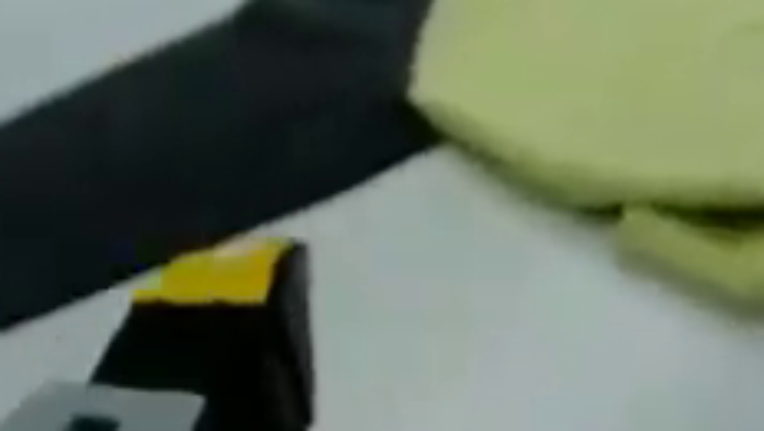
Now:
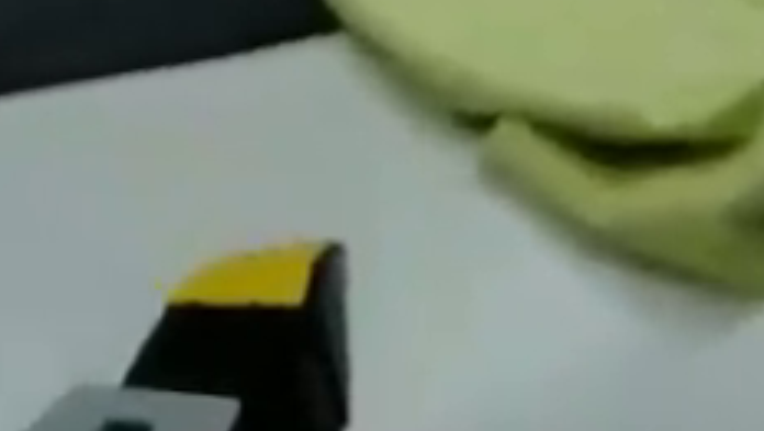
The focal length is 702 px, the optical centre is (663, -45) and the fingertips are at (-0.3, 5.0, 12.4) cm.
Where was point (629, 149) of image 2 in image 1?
[748, 212]
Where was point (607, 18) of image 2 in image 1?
[690, 75]
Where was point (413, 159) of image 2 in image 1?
[551, 262]
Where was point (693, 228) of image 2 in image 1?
out of view
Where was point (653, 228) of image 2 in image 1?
out of view
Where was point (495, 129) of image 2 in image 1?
[622, 219]
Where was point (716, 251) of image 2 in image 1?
out of view
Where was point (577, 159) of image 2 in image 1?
[703, 231]
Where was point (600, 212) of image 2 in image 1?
[738, 279]
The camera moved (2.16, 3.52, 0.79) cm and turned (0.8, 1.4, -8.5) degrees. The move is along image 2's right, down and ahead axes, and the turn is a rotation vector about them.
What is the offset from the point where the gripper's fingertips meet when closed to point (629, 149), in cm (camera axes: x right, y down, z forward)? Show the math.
In image 1: (748, 212)
Lens distortion: too large to triangulate
Estimated depth ≈ 23.5 cm
Right of the camera ≈ -1.2 cm
Down from the camera ≈ 6.7 cm
Offset = (right, down, depth) - fingertips = (-1.2, 6.7, 23.5) - (-0.3, 5.0, 12.4) = (-0.9, 1.7, 11.1) cm
Would closing now pinch that exact spot? no
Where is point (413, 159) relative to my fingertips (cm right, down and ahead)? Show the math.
In image 1: (551, 262)
Lens distortion: too large to triangulate
Estimated depth ≈ 21.5 cm
Right of the camera ≈ -8.3 cm
Down from the camera ≈ 6.8 cm
Offset = (right, down, depth) - fingertips = (-8.3, 6.8, 21.5) - (-0.3, 5.0, 12.4) = (-8.0, 1.8, 9.1) cm
Would closing now pinch that exact spot? no
